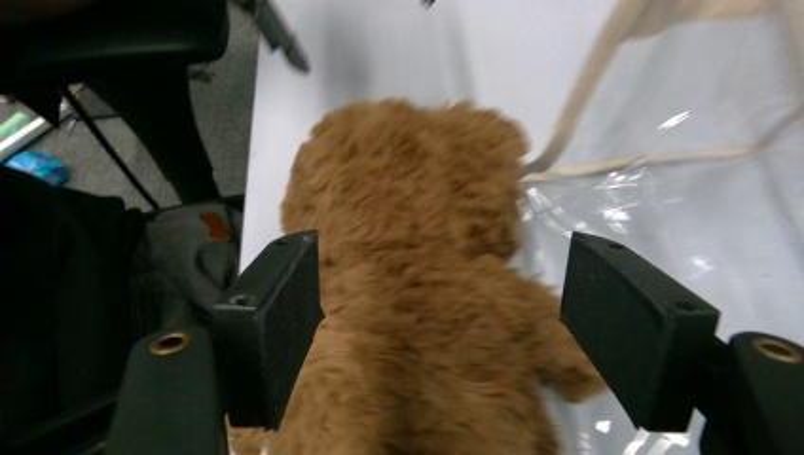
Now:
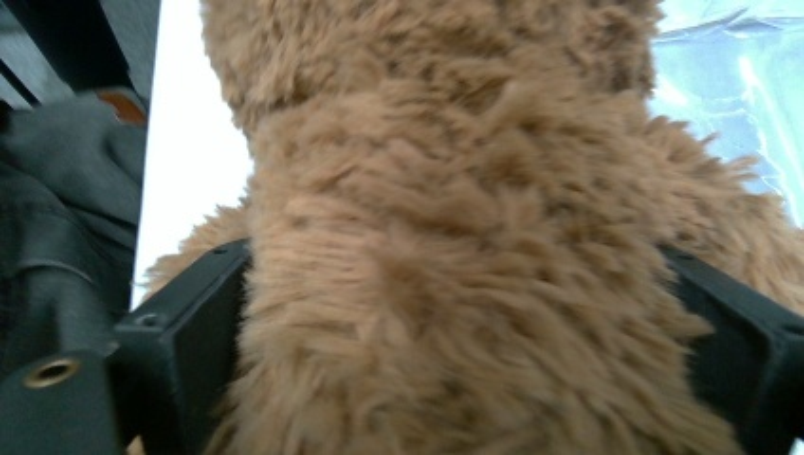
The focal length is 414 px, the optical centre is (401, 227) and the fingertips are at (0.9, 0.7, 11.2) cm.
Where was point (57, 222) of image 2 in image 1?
[177, 304]
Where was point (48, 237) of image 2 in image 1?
[174, 315]
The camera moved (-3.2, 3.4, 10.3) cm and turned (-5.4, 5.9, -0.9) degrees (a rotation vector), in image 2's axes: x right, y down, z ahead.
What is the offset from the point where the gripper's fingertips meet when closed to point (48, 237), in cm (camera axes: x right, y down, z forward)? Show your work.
In image 1: (174, 315)
Lens distortion: small
With the camera's turn undone = (174, 315) rotated by (5.4, -5.9, 0.9) degrees = (118, 275)
Parallax in x = 118 - 48 = 70 px
Pixels from centre = 118 - 401 = -283 px
Depth = (focal length * move right - pixels from centre * move ahead) / parallax = (414 * (-3.2) - (-283) * 10.3) / 70 = (-1324.8 - (-2914.9)) / 70 = 1590.1 / 70 = 22.7 cm
Right of the camera ≈ -19.6 cm
Down from the camera ≈ 0.6 cm
From the fingertips = (right, down, depth) - fingertips = (-19.6, 0.6, 22.7) - (0.9, 0.7, 11.2) = (-20.5, -0.1, 11.5) cm
If I closed now, would that point be between the fingertips? no
